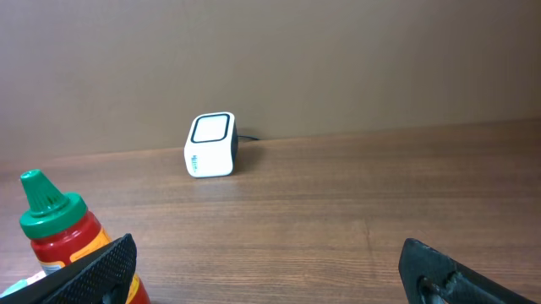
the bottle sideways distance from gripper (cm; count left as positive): +14.4
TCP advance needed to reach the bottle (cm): 7.8
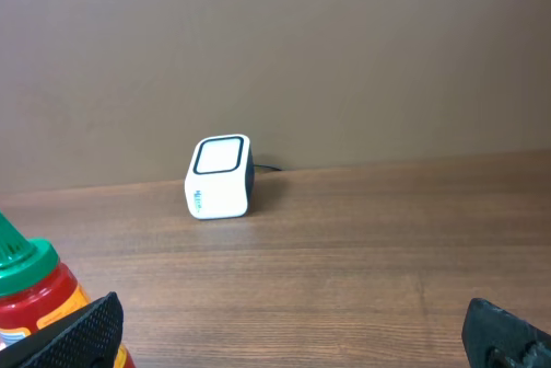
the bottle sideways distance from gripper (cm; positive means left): +14.4
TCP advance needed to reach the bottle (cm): 7.8
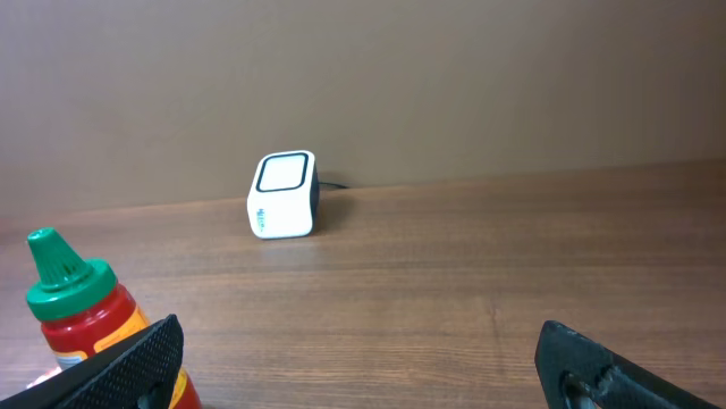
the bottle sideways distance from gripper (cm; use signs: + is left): +14.4
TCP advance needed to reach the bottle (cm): 7.8
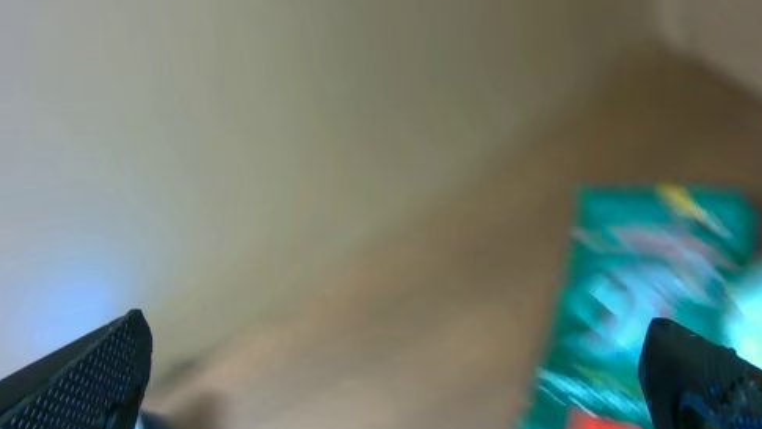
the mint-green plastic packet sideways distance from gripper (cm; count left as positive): -21.8
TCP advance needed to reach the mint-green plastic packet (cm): 28.1
